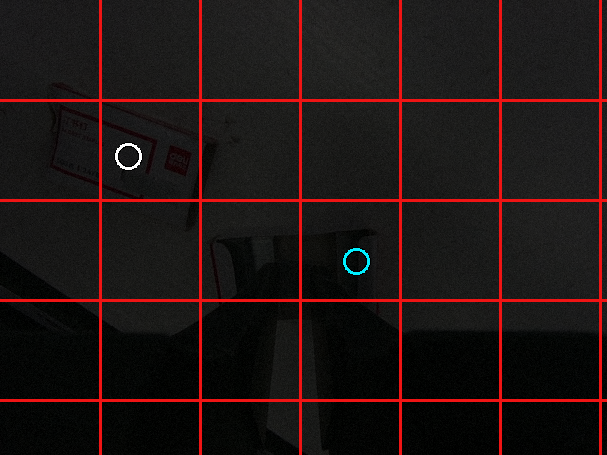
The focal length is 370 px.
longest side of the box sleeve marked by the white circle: 6.5 centimetres.
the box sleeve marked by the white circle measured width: 3.9 centimetres.
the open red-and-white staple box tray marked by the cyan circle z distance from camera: 15.8 centimetres.
